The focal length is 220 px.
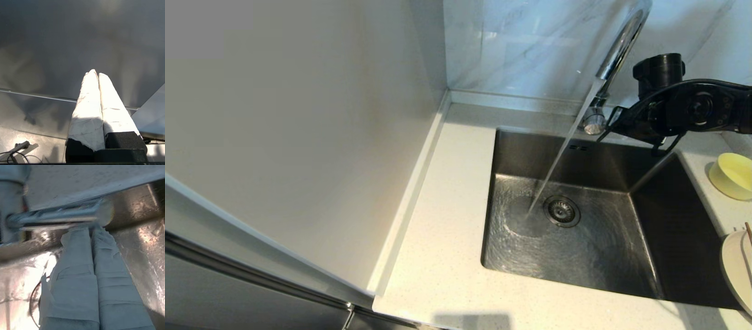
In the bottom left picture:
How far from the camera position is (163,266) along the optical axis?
1.377ft

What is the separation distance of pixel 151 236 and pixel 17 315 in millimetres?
298

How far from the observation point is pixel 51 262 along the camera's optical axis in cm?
41.9

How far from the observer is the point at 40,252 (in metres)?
0.408

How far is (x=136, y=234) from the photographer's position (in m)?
0.427

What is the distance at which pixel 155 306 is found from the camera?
0.411 meters

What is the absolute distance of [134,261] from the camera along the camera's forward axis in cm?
42.2

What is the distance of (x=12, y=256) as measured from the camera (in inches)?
15.20

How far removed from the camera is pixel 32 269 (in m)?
0.409

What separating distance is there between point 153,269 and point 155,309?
0.243 ft

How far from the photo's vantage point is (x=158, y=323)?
0.408 m

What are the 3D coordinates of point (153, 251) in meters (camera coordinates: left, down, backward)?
(-0.134, 0.007, -0.423)

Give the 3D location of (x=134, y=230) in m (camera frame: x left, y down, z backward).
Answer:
(-0.100, -0.032, -0.427)

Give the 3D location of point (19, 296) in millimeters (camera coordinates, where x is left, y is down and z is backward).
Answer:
(120, 93, -405)
